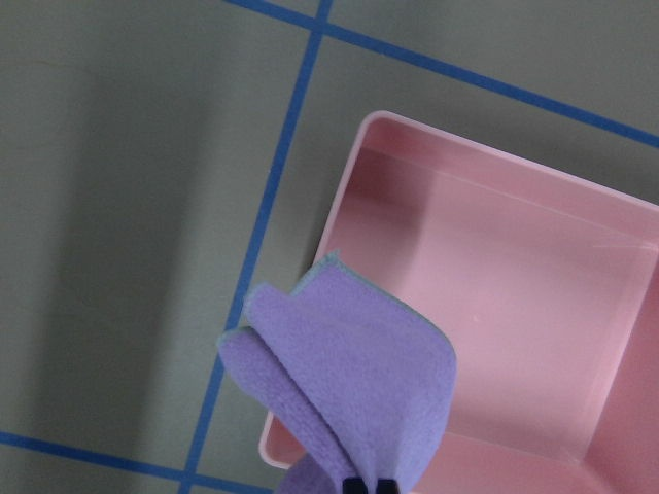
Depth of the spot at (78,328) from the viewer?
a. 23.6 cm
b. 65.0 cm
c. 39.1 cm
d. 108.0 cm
c
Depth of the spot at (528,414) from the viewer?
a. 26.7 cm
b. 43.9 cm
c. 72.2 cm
b
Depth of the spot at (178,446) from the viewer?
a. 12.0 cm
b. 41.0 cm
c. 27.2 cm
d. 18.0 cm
b
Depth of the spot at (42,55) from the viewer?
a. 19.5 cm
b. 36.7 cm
b
